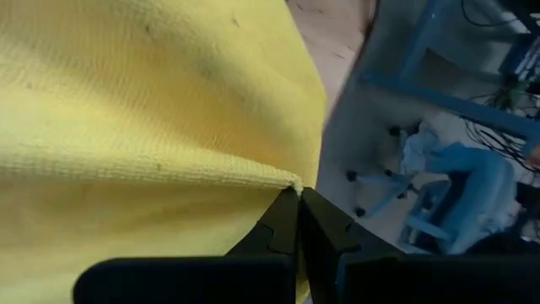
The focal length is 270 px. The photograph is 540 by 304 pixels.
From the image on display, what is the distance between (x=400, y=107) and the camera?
1526mm

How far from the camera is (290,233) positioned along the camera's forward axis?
0.069 meters

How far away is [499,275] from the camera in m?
0.035

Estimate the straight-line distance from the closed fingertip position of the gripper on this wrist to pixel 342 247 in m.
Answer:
0.048

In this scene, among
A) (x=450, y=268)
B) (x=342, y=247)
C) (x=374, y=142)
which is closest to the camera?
(x=450, y=268)

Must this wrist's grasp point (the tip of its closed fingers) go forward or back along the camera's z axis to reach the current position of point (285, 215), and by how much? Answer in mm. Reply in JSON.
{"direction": "back", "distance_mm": 30}

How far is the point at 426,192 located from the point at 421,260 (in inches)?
62.02

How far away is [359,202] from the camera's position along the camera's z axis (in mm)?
1787

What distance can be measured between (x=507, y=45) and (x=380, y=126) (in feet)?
2.637

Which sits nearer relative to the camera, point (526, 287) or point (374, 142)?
point (526, 287)

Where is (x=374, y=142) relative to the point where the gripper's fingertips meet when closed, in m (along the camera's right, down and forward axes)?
(0.558, -0.081, 1.463)

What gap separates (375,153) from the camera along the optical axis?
162.3cm

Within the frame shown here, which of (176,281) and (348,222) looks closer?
(176,281)

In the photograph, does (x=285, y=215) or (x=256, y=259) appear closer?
(x=256, y=259)

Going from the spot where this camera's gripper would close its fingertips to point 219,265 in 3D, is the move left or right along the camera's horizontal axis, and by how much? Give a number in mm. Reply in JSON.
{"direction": "left", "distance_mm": 18}

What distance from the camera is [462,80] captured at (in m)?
1.539

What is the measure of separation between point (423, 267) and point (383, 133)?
5.440 ft

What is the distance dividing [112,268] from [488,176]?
1.493 meters

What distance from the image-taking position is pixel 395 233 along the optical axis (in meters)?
1.829

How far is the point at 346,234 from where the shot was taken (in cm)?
6.8

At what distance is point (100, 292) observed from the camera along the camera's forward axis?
1.39 inches

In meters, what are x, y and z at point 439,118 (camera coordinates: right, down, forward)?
(1.017, -0.214, 1.689)

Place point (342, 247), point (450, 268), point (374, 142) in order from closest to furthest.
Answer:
1. point (450, 268)
2. point (342, 247)
3. point (374, 142)

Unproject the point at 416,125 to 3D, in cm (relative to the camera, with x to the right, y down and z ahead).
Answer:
(85.4, -16.8, 165.0)

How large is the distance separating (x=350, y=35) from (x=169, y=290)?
1.000ft

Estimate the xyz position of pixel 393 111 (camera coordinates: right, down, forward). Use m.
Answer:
(0.656, -0.233, 1.515)

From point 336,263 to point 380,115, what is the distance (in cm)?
155.7
